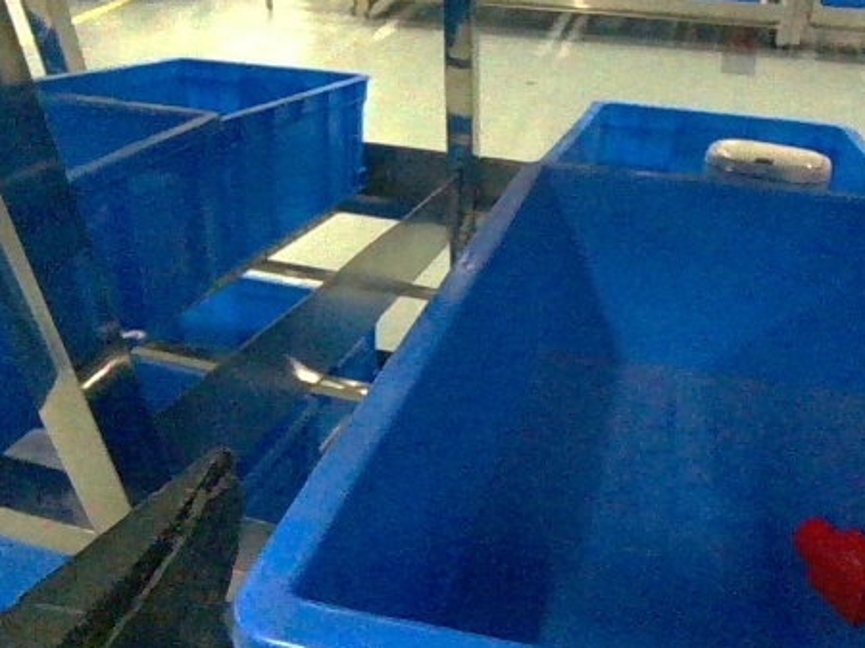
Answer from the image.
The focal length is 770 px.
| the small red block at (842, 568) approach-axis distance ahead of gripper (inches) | 8.6 |
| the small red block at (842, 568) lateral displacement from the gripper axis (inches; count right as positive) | +7.2 |
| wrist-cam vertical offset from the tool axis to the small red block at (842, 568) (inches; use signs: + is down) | +10.5 |
